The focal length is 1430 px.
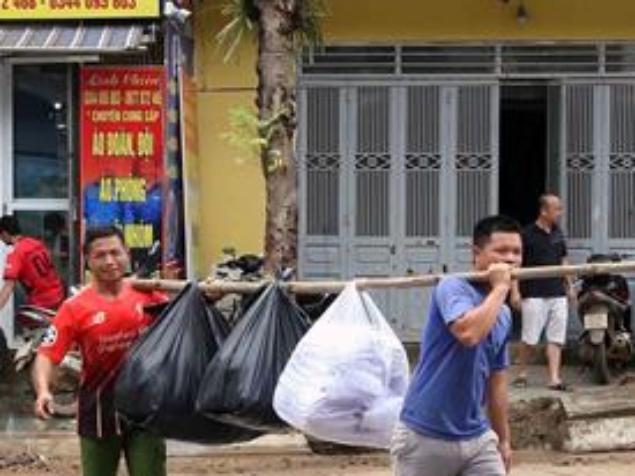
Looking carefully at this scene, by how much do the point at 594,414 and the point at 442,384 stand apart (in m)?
4.90

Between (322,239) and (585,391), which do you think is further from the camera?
(322,239)

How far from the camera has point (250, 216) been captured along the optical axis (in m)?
14.0

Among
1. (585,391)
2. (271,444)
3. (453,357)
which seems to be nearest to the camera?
(453,357)

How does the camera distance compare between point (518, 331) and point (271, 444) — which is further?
point (518, 331)

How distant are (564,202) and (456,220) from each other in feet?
3.53

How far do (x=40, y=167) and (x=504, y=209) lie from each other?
15.6ft

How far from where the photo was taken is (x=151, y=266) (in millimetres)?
12102

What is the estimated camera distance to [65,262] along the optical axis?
41.5 feet

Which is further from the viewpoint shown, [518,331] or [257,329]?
[518,331]

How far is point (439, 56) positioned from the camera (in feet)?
45.7

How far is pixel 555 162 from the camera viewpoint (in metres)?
14.0

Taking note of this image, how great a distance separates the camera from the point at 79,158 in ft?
40.4

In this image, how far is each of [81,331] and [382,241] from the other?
26.6 ft

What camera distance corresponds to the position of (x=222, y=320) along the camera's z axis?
6076 millimetres

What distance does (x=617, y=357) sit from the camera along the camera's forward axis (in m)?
12.5

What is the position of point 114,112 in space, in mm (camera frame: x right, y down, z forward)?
(-1756, -1087, 12271)

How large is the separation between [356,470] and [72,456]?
1928mm

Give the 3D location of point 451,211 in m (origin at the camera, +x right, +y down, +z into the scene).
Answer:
(1.30, -0.26, 13.94)

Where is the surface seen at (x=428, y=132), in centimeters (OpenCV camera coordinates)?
(107, -102, 1394)

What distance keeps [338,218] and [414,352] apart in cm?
152

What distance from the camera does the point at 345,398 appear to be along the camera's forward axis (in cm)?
540

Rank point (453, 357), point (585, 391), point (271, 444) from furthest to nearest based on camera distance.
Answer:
point (585, 391), point (271, 444), point (453, 357)
